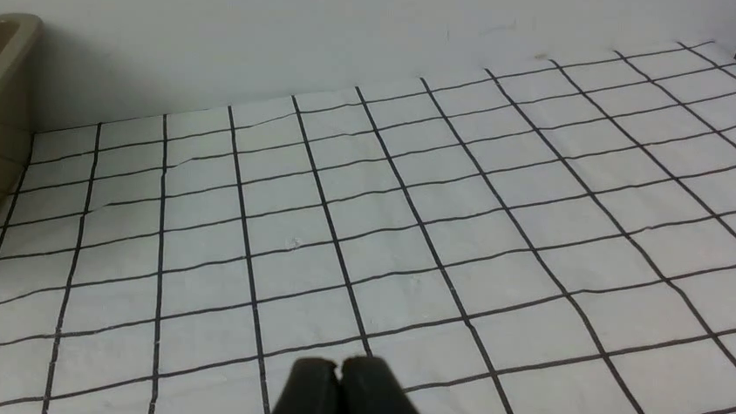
(1) For pixel (577, 318) and pixel (141, 7), which is farther from the camera? Answer in JSON.
Solution: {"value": "pixel (141, 7)"}
(2) Quick one: depth of pixel (154, 177) in centimeters? Answer in JSON.
Solution: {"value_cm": 51.3}
(3) Can you tell how far pixel (337, 331) is from the camera in centimeters? Answer in JSON.
Solution: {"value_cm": 36.9}
(4) Depth reading at pixel (466, 249) in centimeters? Answer in JSON.
Solution: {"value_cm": 41.6}
